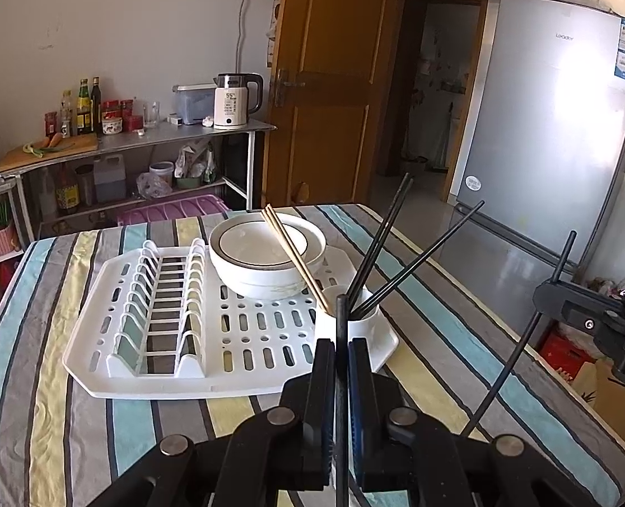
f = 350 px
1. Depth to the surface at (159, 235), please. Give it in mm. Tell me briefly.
587 mm from the camera.
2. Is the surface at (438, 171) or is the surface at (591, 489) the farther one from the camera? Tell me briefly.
The surface at (438, 171).
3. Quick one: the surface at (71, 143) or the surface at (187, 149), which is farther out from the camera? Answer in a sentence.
The surface at (187, 149) is further away.
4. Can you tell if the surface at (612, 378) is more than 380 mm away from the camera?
yes
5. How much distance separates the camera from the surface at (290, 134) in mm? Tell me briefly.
Maybe 1649 mm.
